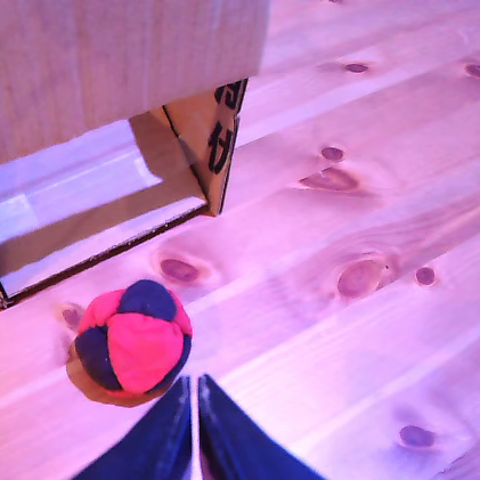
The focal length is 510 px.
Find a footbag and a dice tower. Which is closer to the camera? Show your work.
Footbag: pixel (132, 340), depth ≈ 23.4 cm
Dice tower: pixel (50, 80), depth ≈ 18.7 cm
Depths: 18.7 < 23.4
Closer to the camera: dice tower
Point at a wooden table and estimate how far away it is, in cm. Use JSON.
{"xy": [397, 376], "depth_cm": 27.6}
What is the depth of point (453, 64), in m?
0.426
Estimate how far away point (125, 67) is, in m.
0.201
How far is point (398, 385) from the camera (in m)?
0.273
